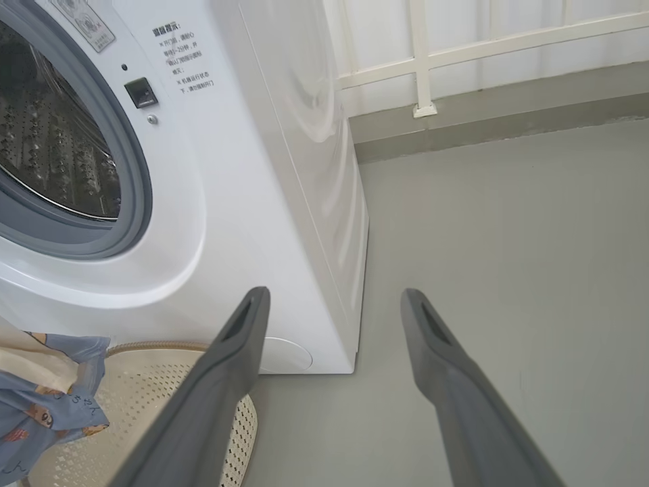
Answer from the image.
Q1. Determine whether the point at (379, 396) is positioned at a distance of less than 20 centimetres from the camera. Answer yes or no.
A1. No.

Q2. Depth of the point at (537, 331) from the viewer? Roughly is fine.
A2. About 49 centimetres.

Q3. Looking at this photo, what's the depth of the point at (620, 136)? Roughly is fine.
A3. About 80 centimetres.

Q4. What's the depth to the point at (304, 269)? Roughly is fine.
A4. About 36 centimetres.

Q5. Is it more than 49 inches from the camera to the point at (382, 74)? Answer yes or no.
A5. No.

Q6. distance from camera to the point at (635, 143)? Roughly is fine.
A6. About 76 centimetres.

